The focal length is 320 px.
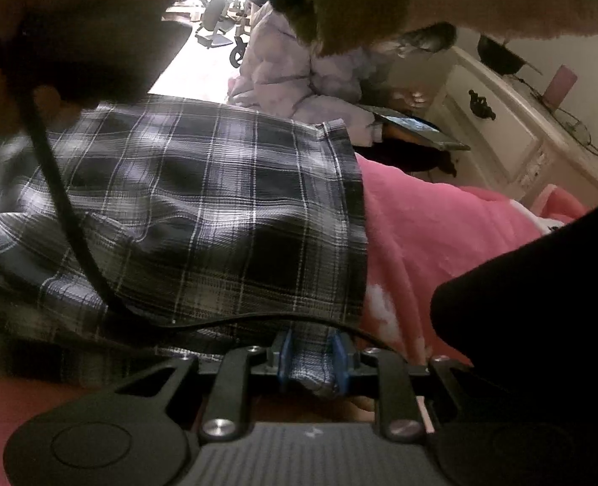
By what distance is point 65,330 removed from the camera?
0.13 meters

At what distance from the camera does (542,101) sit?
794 millimetres

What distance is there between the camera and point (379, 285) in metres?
0.19

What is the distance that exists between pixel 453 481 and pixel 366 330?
0.14 metres

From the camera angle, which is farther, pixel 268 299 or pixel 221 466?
pixel 268 299

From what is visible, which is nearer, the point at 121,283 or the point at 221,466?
the point at 221,466

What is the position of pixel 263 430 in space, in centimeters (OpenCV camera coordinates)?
(-0.8, 4.0, 6.0)

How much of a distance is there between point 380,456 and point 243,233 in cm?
14.6

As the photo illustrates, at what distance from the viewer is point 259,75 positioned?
654 mm

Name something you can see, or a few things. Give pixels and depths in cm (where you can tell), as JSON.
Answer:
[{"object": "black cable", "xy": [61, 193]}, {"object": "pale lilac padded jacket", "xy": [293, 71], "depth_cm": 64.1}]

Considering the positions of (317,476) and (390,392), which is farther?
(390,392)

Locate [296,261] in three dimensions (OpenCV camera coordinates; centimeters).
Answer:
(-0.1, 1.0, 17.9)

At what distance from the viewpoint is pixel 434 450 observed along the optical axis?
49 mm

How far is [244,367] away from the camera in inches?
3.53

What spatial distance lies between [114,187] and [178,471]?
19.6 centimetres

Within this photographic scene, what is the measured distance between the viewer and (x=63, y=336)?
12.7cm

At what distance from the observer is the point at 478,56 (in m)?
0.82

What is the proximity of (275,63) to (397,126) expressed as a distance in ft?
1.00
